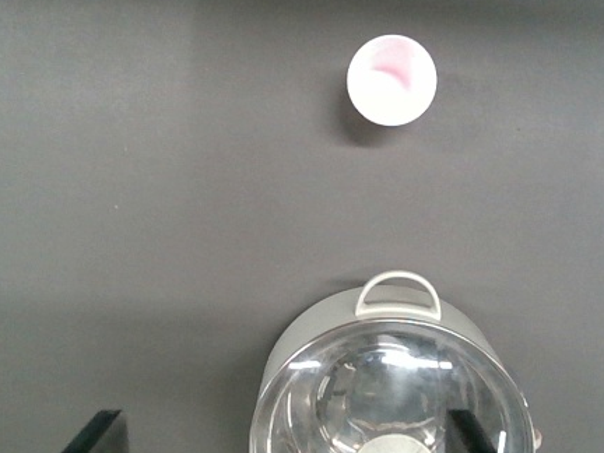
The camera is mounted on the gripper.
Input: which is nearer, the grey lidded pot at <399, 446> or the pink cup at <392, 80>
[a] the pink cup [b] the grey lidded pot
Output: b
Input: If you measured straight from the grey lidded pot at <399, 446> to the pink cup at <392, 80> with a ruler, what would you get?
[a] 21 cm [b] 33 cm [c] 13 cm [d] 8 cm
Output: b
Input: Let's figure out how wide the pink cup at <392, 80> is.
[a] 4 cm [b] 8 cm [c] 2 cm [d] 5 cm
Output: b
